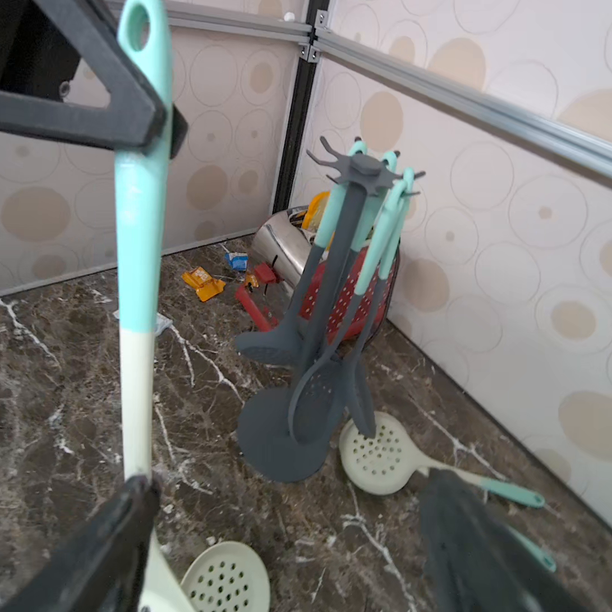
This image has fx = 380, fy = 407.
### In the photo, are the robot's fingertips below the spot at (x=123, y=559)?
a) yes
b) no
b

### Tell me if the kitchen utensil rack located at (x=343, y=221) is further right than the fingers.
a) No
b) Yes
b

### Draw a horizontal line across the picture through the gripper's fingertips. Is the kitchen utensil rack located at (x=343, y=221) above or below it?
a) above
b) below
a

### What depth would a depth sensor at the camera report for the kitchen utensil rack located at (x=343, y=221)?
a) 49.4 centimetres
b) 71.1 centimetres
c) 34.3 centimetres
c

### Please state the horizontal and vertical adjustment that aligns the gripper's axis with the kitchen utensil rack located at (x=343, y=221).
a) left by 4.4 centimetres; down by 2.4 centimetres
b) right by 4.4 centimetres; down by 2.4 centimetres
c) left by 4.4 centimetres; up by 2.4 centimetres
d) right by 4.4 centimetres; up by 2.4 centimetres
b

